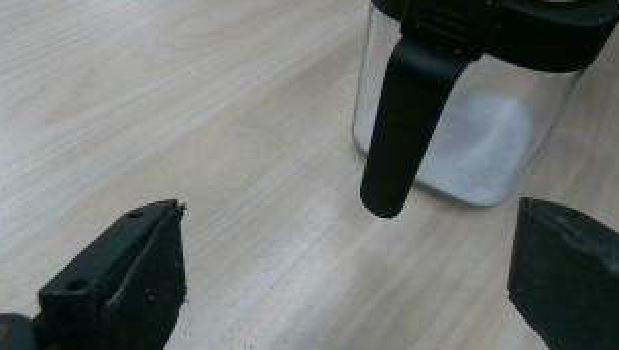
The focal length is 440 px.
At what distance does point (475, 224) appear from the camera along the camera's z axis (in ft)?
0.566

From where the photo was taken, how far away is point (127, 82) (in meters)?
0.224

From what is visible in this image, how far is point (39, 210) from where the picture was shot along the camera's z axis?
168 mm

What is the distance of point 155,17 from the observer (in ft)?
0.882

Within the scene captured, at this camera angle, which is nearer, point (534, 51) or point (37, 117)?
point (534, 51)

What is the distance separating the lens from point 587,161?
200 mm

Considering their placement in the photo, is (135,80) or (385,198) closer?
(385,198)

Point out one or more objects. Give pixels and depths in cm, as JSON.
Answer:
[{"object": "jar", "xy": [473, 108], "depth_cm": 14.4}]

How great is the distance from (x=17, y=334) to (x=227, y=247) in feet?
0.334

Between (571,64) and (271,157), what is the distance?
4.56 inches

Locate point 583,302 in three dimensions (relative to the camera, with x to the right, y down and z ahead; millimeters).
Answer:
(46, 22, 73)

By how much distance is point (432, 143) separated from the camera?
0.528 feet

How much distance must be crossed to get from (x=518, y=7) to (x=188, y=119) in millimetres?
149

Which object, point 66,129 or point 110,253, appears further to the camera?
point 66,129

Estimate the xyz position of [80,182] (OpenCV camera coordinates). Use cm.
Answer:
(-9.3, 0.3, 17.9)

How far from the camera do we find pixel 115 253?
7.3cm

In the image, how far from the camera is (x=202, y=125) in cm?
20.5

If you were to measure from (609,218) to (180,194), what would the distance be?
17.5cm
